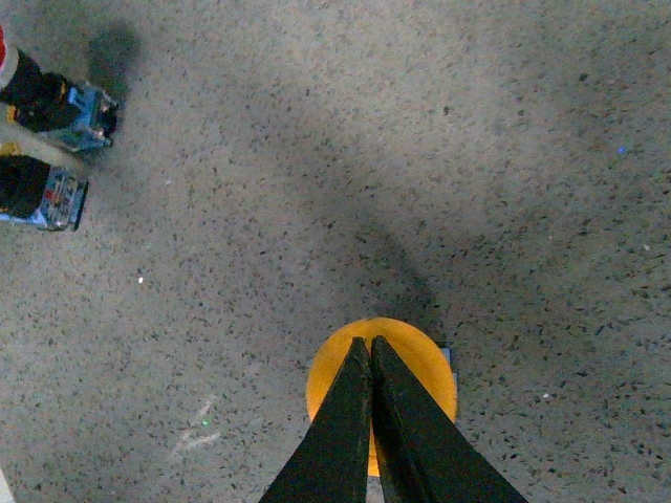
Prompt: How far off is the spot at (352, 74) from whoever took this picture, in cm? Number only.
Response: 22.2

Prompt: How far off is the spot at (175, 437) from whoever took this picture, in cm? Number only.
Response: 21.0

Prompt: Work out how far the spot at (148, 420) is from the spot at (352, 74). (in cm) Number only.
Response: 21.2

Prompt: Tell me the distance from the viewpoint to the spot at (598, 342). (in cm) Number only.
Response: 16.2

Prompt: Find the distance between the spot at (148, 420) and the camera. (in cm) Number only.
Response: 21.6

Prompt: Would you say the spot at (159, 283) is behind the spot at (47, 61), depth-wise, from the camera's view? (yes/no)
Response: No

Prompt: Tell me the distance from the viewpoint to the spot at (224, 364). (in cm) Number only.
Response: 21.0

